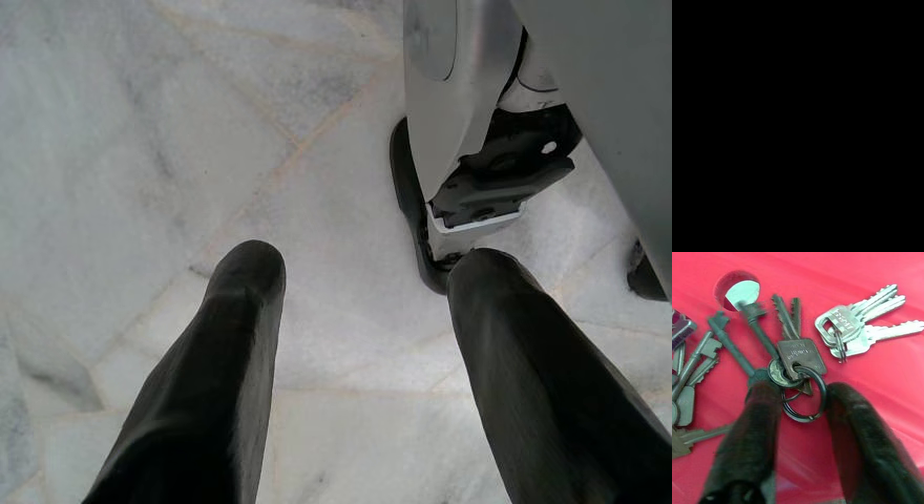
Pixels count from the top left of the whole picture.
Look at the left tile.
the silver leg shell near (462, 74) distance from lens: 151 millimeters
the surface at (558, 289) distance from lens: 505 millimeters
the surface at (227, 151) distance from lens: 495 millimeters
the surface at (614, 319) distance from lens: 507 millimeters
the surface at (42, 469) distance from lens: 579 millimeters
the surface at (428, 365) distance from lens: 528 millimeters
